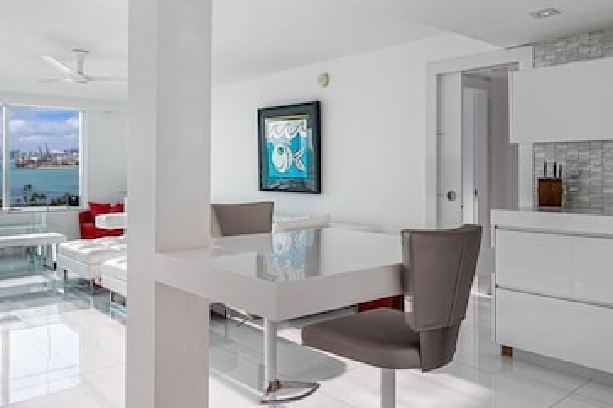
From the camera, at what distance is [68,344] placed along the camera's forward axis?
3.84 m

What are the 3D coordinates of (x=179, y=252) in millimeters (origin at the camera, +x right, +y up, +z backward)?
(-494, -183, -2025)

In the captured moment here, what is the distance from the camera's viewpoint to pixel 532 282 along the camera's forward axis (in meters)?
3.66

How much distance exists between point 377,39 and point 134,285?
3828 millimetres

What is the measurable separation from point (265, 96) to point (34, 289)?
3679mm

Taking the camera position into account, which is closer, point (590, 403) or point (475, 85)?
point (590, 403)

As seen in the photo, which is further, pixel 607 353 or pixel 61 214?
pixel 61 214

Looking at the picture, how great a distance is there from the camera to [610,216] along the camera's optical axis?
330cm

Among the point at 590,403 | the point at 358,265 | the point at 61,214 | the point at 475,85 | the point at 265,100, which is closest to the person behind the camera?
the point at 358,265

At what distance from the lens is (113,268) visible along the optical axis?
458 centimetres

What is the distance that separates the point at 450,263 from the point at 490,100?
14.6ft

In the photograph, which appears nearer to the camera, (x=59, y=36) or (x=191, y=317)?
(x=191, y=317)

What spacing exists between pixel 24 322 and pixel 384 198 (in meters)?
3.58

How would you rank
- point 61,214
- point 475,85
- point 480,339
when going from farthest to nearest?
point 61,214
point 475,85
point 480,339

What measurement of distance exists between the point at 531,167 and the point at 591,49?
997mm

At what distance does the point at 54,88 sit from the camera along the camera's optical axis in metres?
7.71

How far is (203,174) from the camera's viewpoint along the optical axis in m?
2.14

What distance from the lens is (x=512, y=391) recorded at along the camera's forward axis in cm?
332

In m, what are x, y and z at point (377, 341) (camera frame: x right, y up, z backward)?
(0.25, -0.49, -1.98)

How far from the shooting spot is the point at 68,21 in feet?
13.9

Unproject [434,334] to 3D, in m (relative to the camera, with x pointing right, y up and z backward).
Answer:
(0.44, -0.45, -1.92)

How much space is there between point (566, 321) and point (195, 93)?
2780mm

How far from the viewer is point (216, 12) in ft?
13.3
